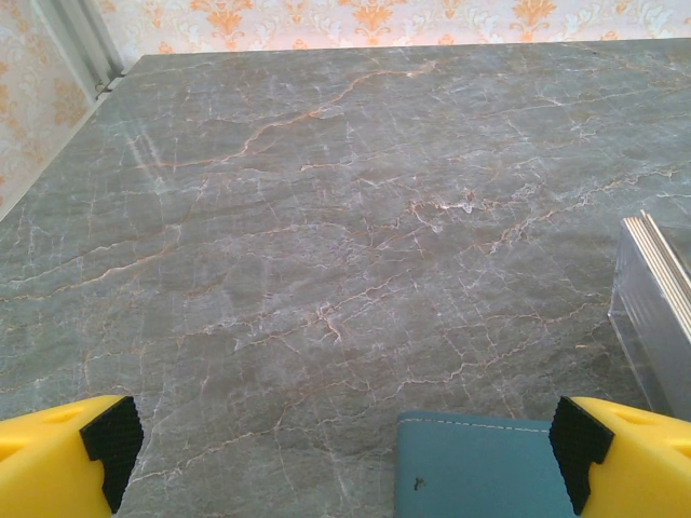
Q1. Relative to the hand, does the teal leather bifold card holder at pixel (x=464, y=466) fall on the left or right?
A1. right

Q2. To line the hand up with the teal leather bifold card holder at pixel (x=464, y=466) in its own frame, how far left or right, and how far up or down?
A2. right 40 millimeters; down 51 millimeters

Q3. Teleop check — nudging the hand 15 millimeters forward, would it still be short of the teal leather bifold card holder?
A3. yes

